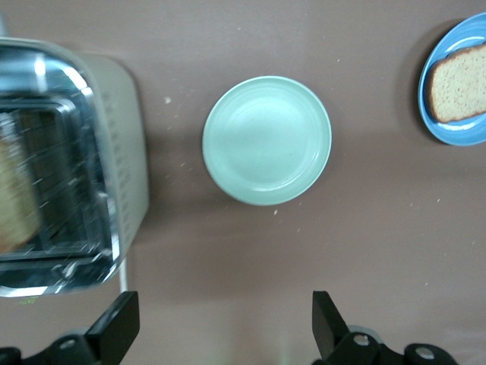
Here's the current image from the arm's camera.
Pick the toaster as your reference: is the slice to the left or to the right in the frame?
Right
Is the toaster a place that the slice reaches by moving closer to the camera or farther from the camera?
Closer
Can you confirm whether the plate at (267, 137) is narrower than 100 millimeters? (yes/no)
No
Tell me if the toaster is up or down from the slice in this photo.
Down
